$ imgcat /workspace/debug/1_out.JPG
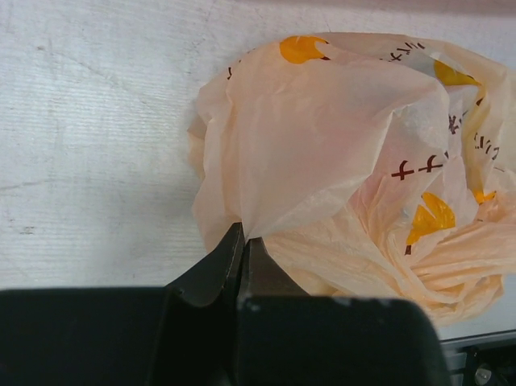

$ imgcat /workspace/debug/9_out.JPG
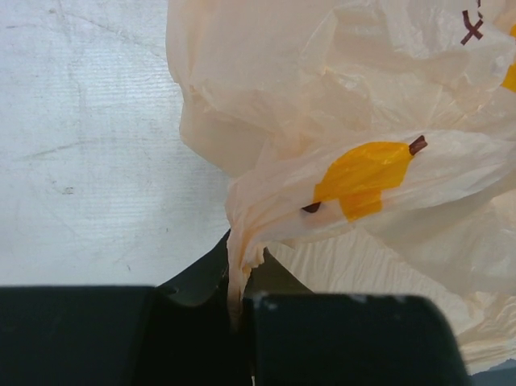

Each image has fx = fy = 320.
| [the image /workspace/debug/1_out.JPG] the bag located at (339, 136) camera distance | 139 mm |
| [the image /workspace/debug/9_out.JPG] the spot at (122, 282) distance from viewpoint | 275 mm |
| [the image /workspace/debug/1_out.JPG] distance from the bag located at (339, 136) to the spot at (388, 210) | 45 mm |
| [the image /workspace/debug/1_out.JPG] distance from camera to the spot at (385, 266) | 158 mm |
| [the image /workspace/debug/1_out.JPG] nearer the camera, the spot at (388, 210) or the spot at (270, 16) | The spot at (388, 210) |
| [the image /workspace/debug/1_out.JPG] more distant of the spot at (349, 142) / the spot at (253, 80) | The spot at (253, 80) |
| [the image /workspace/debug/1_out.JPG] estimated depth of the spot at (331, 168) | 133 mm |
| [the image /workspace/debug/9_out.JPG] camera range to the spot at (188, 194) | 265 mm |
